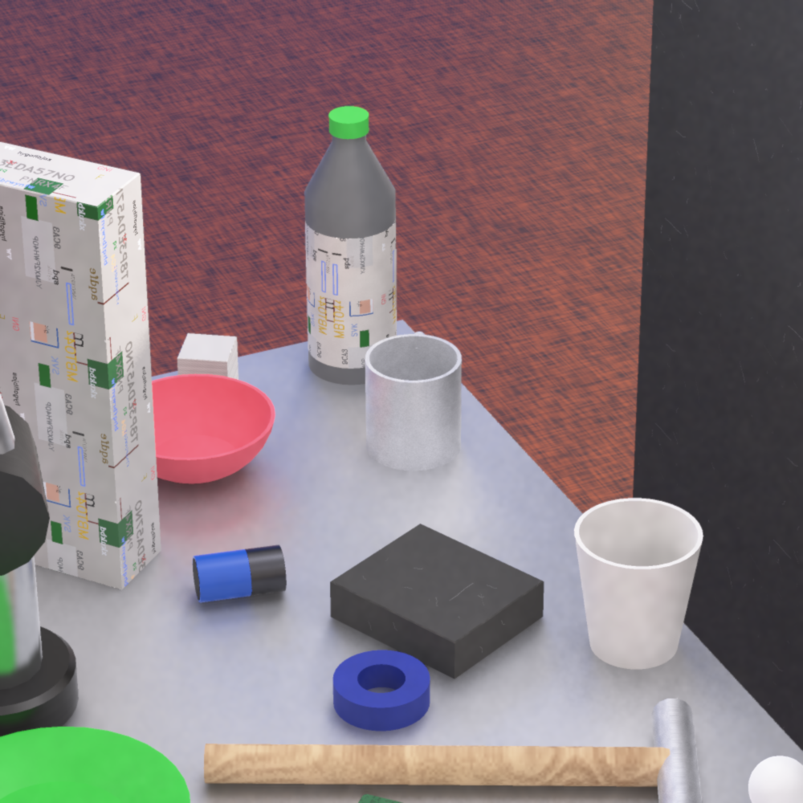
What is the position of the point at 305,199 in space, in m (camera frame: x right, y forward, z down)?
(-0.073, 2.285, -0.154)

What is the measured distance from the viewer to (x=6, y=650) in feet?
6.319

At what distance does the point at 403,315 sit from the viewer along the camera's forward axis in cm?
366.8

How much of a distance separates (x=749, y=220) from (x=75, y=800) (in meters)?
0.757

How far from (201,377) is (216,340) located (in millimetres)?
59

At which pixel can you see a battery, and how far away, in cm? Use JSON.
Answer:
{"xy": [239, 573], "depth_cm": 207.0}

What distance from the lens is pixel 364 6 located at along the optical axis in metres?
4.478

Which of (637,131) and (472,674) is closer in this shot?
(472,674)

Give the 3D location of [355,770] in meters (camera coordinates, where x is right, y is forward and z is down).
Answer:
(-0.029, 1.895, 0.234)

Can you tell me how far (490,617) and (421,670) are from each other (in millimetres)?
65

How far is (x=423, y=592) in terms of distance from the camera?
204.1 centimetres

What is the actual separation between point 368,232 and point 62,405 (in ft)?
1.108

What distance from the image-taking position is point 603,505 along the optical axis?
2.024 m

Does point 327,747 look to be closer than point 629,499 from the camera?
Yes

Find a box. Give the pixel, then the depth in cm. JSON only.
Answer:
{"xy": [437, 600], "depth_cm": 203.2}

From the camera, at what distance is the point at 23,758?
1915mm

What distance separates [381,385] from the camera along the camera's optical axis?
220.3 cm

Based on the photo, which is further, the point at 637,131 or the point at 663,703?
the point at 637,131

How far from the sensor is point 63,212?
195.8cm
